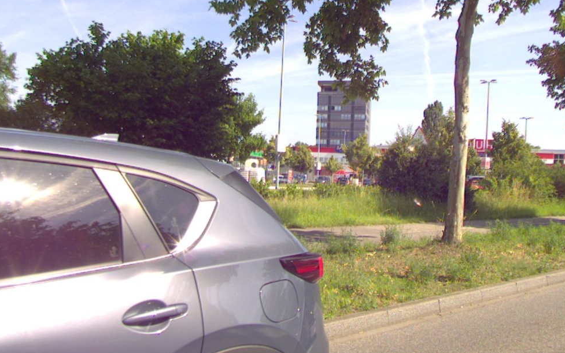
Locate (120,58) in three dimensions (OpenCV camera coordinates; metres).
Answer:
(-3.72, -2.61, 13.10)

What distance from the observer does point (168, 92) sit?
1417 cm

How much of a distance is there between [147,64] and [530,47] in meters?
14.5

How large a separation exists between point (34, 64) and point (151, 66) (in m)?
2.83

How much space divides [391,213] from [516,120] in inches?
1053

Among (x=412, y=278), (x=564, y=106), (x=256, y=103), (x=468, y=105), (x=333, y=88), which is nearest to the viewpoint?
(x=412, y=278)

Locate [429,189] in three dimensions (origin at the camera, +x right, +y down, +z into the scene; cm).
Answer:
(600, 51, 2364)

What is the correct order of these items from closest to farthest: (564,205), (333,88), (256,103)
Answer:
1. (333,88)
2. (564,205)
3. (256,103)

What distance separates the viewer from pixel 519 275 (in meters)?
8.68

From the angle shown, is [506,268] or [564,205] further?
[564,205]

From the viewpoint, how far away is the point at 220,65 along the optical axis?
16.2 m

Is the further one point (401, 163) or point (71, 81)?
point (401, 163)

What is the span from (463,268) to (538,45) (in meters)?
16.2

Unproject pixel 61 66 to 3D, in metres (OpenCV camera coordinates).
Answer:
(-5.17, -2.46, 13.29)

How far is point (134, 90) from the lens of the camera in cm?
1327

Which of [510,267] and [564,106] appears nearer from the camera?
[510,267]

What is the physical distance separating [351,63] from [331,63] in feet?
1.82

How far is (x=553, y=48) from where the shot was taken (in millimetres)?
23169

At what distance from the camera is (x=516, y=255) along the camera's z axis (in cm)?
1060

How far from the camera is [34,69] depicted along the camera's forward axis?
13874 mm

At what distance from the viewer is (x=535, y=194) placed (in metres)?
29.5

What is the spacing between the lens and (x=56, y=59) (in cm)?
1355

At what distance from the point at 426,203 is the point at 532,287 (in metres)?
14.4
